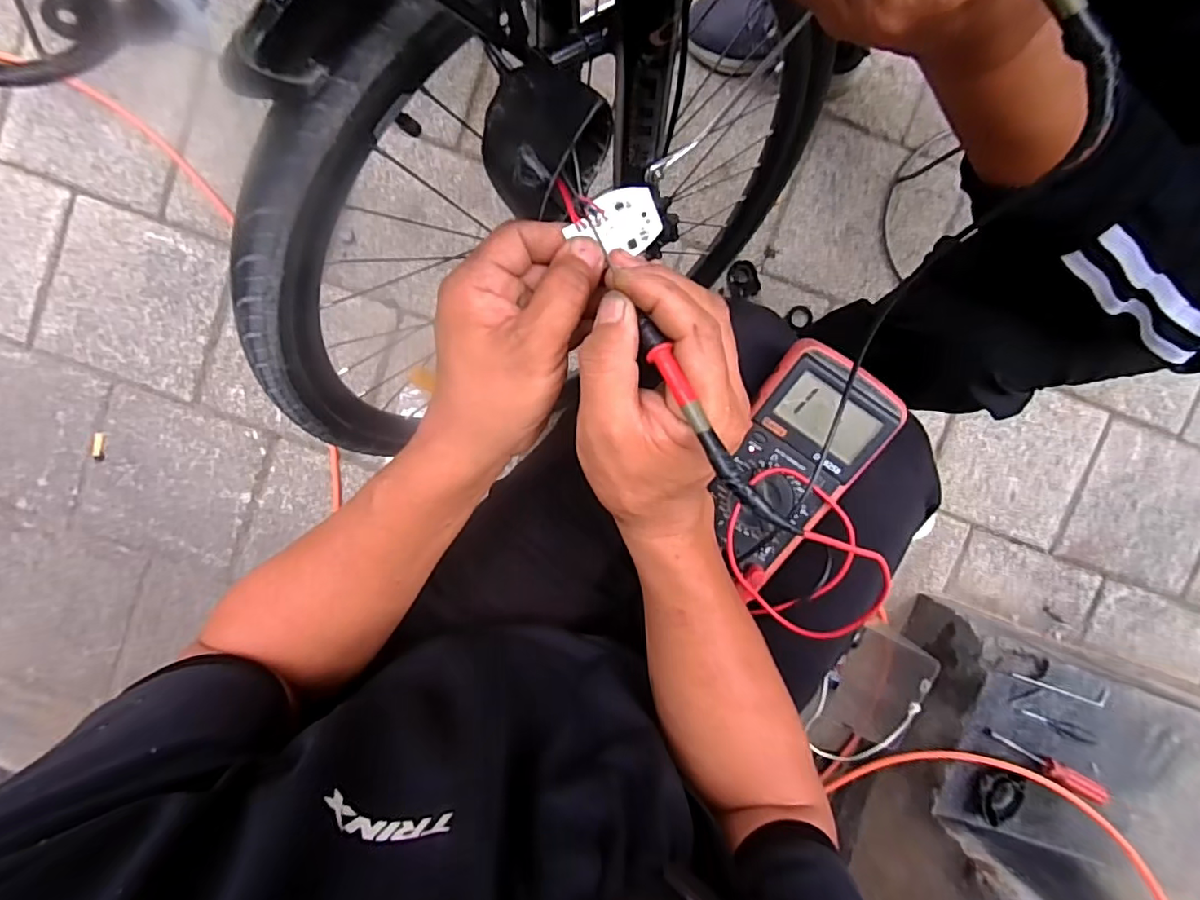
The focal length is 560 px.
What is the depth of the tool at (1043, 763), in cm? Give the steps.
Opposite edges: (983, 732), (1109, 800)
Actual size across the line of sight ≈ 18.5 cm
Size in the image = √((1109 − 983)² + (800 − 732)²) = 143 px
Distance = focal length × actual size / size in the image = 560 × 18.5 / 143 = 72.4 cm
